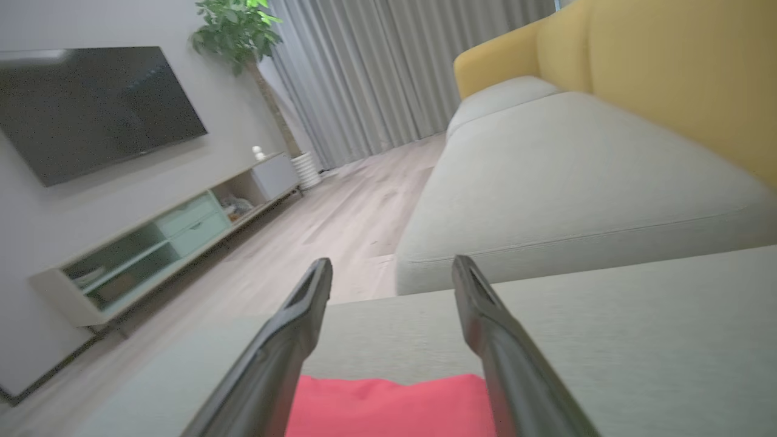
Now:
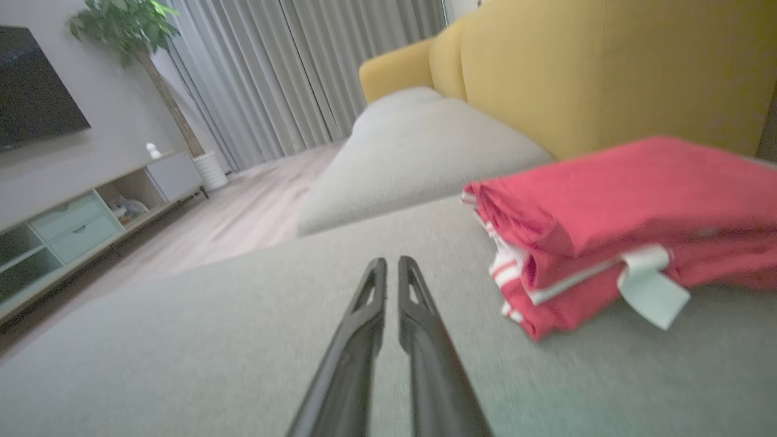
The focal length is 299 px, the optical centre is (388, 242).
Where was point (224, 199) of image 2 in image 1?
[317, 198]
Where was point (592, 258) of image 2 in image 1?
out of view
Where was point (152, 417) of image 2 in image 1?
out of view
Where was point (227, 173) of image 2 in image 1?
[320, 172]
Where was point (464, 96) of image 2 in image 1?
[589, 88]
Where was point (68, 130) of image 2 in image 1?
[190, 136]
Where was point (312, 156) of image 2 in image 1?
[400, 155]
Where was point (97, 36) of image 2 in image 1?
[214, 49]
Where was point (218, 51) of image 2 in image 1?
[315, 54]
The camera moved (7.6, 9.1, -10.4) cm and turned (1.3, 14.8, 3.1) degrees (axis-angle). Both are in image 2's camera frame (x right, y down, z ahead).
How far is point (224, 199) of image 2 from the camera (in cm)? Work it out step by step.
Match in image 1: (317, 198)
Lens distortion: small
With the camera's turn undone = (317, 198) rotated by (-1.3, -14.8, -3.1) degrees = (226, 207)
Disparity in y = 207 − 199 = 8 px, too small to triangulate
Depth ≈ 263.3 cm
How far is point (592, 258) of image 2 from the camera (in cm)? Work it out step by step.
Match in image 1: out of view, so can't triangulate
Depth ≈ 17.2 cm
